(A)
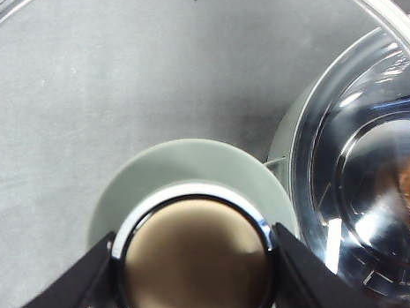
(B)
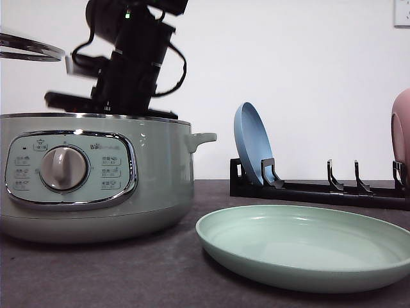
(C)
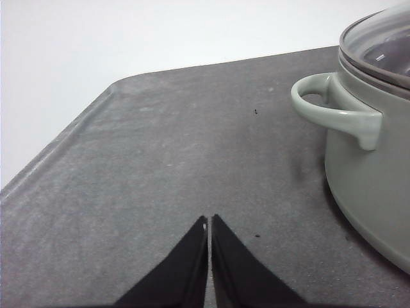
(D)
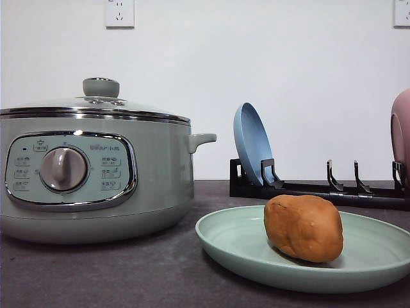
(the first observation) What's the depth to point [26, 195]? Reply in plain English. 16.8 inches or so.
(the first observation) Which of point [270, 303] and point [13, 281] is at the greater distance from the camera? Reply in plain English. Point [13, 281] is the more distant one.
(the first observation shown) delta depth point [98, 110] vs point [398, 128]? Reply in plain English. 2.6 inches farther.
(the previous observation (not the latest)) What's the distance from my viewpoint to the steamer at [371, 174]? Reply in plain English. Its depth is about 7.3 inches.
